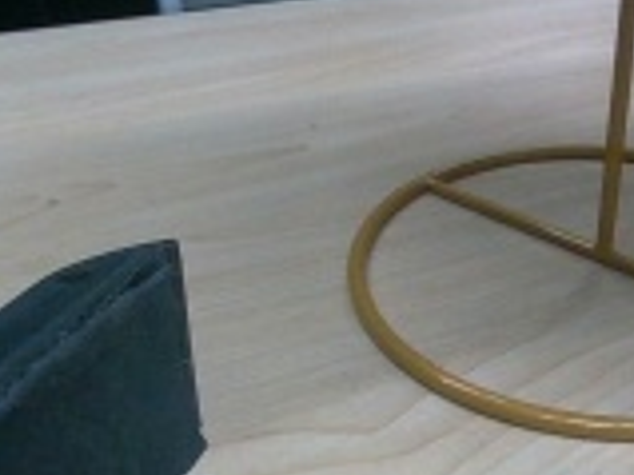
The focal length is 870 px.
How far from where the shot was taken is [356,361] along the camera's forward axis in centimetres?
23.7

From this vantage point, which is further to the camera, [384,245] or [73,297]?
[384,245]

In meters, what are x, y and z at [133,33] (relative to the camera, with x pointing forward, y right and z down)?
(0.490, -0.092, -0.106)

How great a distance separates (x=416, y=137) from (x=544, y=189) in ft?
0.219

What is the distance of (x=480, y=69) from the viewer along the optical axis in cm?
42.1

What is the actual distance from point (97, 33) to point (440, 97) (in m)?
0.201

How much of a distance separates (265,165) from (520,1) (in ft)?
0.813

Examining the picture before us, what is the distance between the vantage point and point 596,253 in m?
0.265

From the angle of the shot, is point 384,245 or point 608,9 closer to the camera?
point 384,245

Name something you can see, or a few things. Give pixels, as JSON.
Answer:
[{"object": "gold wire stand", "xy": [612, 285]}]

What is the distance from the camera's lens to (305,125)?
37.4 cm

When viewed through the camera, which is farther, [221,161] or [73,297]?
[221,161]

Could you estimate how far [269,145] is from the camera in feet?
1.182

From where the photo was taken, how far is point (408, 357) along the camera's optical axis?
230mm

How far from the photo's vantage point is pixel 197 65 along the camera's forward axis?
443mm

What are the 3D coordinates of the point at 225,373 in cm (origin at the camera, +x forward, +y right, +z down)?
(23.9, -2.3, 3.6)

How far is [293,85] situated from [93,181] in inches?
4.33

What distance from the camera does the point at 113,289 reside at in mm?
84
